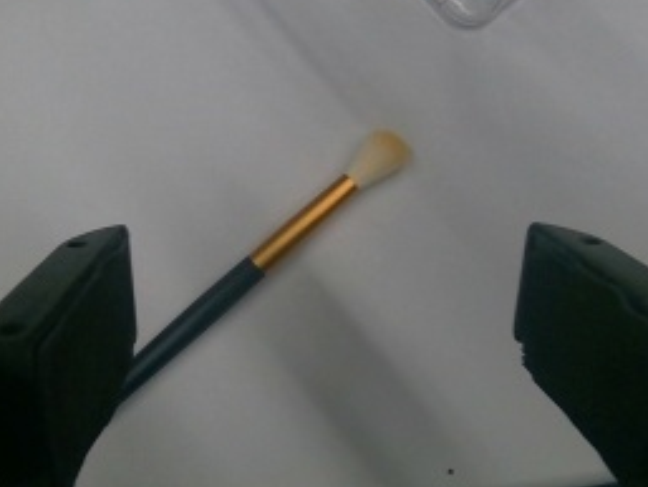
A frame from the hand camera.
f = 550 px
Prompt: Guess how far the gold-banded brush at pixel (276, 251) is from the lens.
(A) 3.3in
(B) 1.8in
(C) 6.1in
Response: C

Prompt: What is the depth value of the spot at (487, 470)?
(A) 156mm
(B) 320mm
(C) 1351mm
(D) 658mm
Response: A

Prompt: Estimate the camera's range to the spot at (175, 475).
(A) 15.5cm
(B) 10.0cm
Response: A

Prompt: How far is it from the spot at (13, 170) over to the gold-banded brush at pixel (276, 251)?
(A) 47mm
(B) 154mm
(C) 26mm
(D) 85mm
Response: D

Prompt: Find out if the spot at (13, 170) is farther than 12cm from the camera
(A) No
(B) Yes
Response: B

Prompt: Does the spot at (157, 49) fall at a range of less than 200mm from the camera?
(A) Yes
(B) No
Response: A

